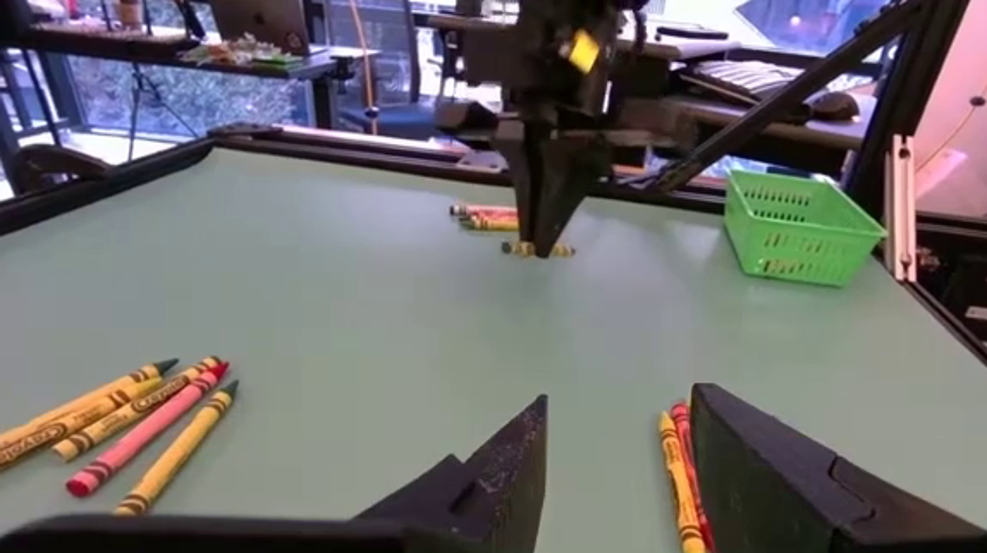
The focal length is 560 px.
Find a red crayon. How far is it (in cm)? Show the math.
Location: (143, 435)
Endpoints: (72, 492), (227, 367)
Apparent size = sqrt((227 - 72)**2 + (492 - 367)**2) = 199 px
True size ~ 8.8 cm
Depth = focal length * true size / apparent size = 560 * 8.8 / 199 = 24.8 cm
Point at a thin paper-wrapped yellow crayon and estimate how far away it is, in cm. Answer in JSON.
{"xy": [109, 426], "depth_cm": 24.9}
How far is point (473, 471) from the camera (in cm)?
6.9
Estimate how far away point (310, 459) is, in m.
0.254
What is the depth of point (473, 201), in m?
0.570
